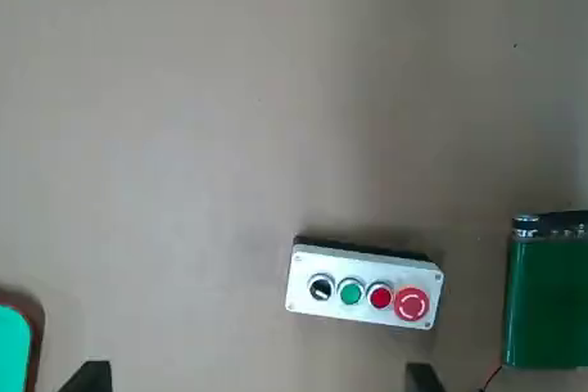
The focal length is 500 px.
1. If the gripper swept sideways toward the emergency-stop button at (410, 301), which of its sides, right or left, would the gripper reach last, as seen from the camera?
A) left B) right
B
2. Should a hand pushing the emergency-stop button at (410, 301) toward the gripper rest on its left side, camera's view?
A) yes B) no
B
